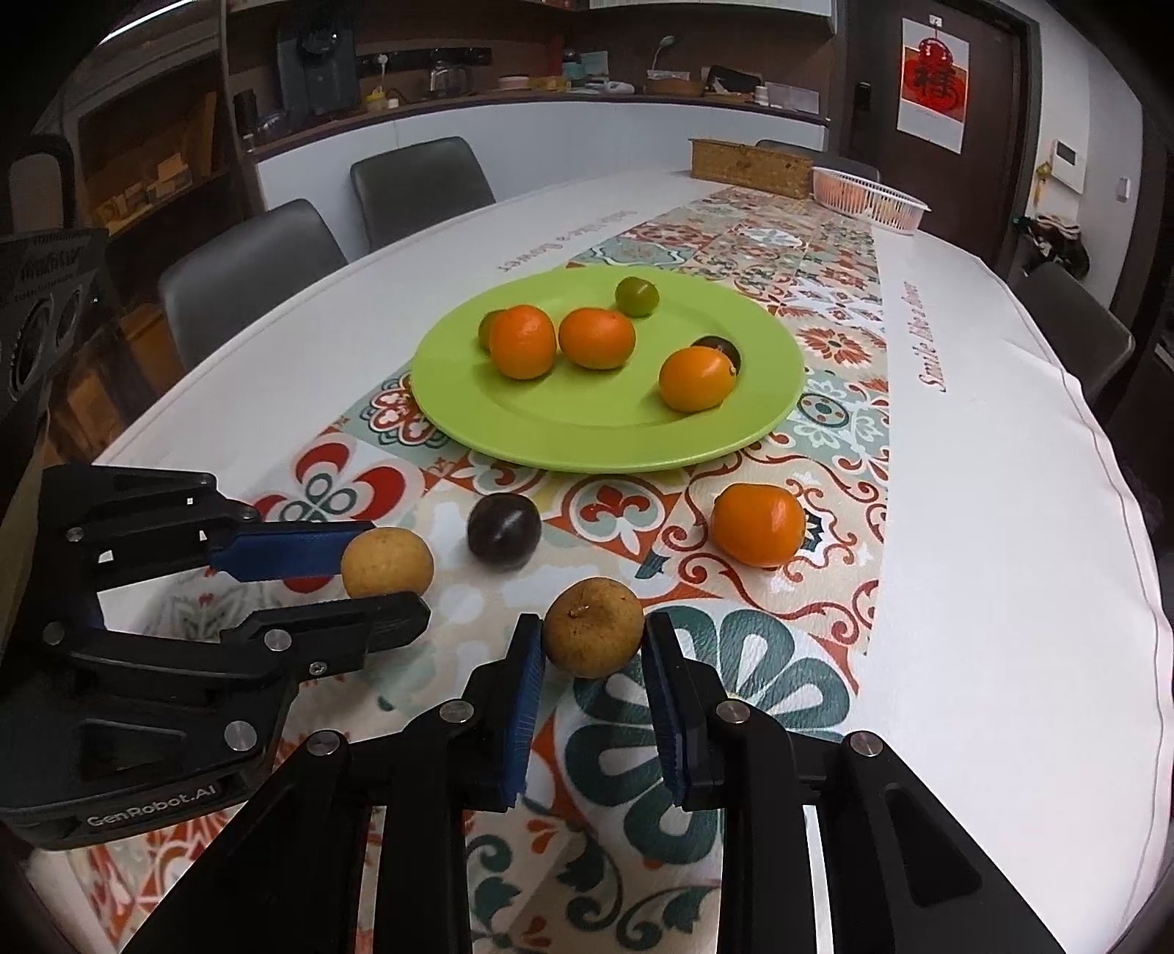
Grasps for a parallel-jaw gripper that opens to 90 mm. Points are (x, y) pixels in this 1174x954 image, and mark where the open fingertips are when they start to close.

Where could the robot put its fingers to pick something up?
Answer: [[704, 499], [795, 591]]

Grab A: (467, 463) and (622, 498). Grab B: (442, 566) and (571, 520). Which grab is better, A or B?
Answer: B

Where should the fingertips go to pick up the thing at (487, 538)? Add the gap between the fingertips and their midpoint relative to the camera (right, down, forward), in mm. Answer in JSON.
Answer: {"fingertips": [[445, 564], [569, 525]], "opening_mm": 50, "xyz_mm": [-33, 15, 169]}

